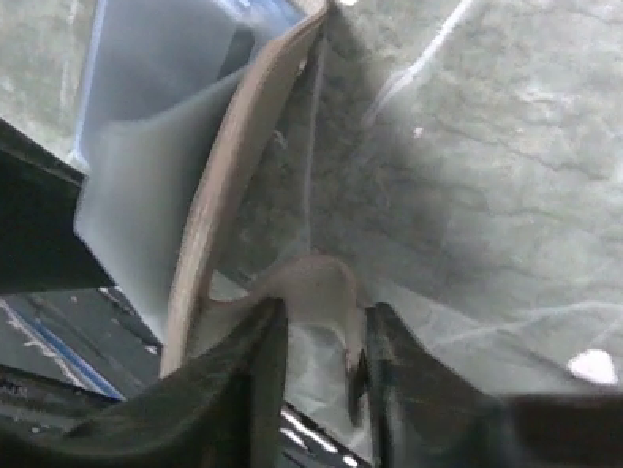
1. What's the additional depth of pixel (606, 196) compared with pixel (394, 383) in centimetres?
3.5 cm
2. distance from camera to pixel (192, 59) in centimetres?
17.7 cm
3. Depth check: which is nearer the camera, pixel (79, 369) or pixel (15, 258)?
Pixel (15, 258)
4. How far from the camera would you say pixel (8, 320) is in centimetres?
33.0 cm
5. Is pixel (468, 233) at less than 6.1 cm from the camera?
No
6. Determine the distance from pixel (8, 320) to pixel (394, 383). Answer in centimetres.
29.3 cm
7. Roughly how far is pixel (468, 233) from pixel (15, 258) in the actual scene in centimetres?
12.0 cm
